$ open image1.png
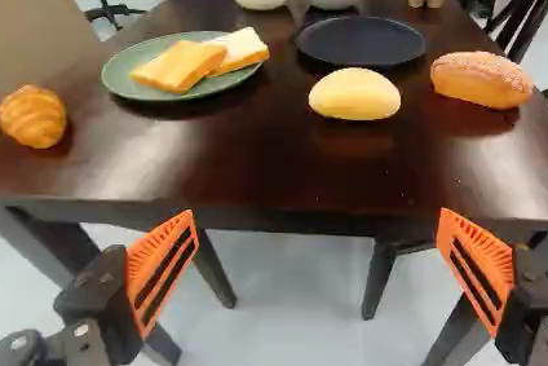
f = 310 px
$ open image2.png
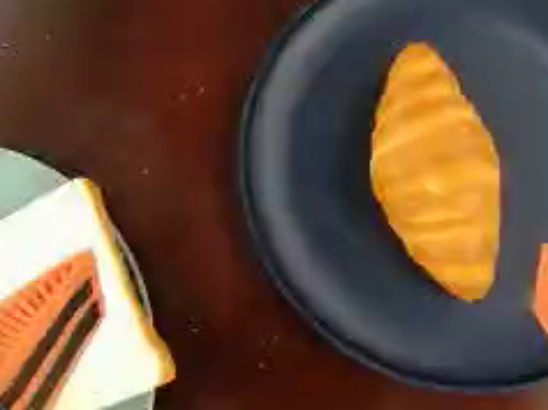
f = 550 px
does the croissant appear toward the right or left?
right
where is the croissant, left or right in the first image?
left
